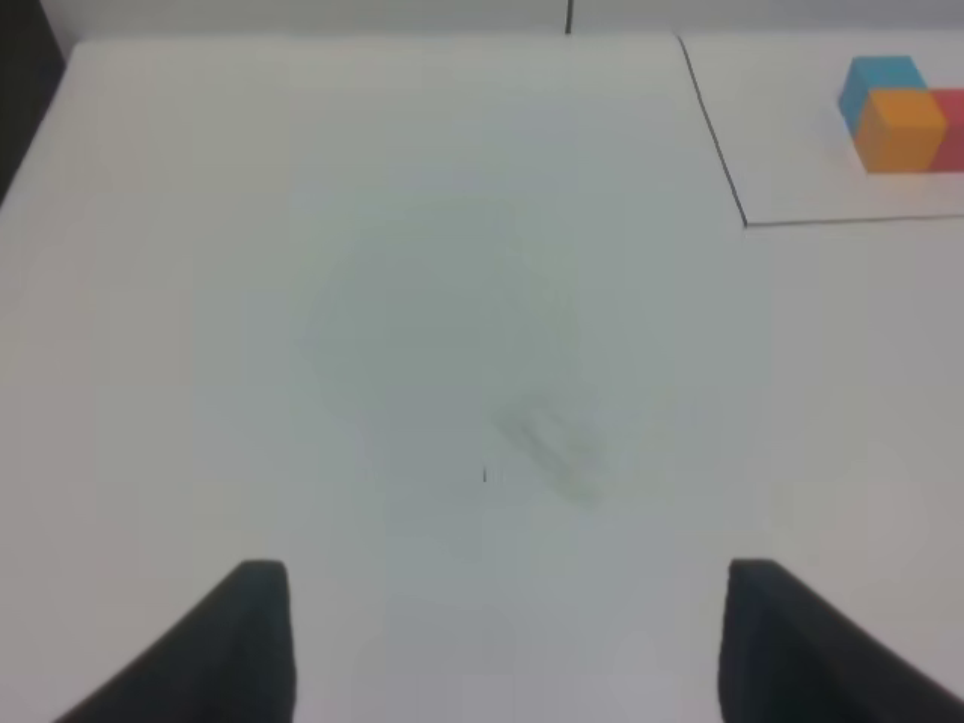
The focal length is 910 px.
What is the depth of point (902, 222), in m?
0.571
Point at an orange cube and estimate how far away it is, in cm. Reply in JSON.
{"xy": [901, 128], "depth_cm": 58.2}
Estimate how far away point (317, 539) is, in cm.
41.4
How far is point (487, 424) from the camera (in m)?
0.459
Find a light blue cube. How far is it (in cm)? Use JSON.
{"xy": [871, 71], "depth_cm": 62.6}
